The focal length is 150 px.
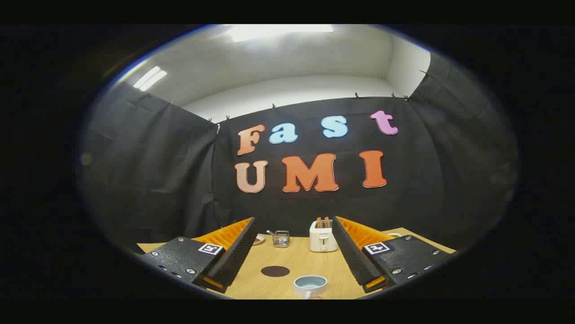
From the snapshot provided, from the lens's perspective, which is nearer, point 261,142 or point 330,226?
point 330,226

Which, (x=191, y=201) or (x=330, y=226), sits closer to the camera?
(x=330, y=226)

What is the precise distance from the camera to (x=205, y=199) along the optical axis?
48.75 inches

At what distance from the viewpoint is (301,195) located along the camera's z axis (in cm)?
101.8

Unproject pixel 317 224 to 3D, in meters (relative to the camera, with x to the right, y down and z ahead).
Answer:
(0.140, 0.335, 0.706)

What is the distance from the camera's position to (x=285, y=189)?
106.8 centimetres

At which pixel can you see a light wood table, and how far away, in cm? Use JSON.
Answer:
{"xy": [296, 261], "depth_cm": 54.1}

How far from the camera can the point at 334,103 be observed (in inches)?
42.01

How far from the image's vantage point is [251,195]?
1.17m

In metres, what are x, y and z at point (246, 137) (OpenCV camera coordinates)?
(-0.416, -0.332, 1.321)

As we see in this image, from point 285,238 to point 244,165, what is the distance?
810 mm

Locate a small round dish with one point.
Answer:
(259, 240)

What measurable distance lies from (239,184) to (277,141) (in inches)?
21.50

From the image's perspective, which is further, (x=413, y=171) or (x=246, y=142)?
(x=246, y=142)

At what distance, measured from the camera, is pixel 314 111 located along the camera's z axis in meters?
1.12

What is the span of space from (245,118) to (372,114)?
1198mm

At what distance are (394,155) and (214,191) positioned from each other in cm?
161.9

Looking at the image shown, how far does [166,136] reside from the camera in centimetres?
94.0

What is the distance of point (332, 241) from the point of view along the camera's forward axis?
553 millimetres
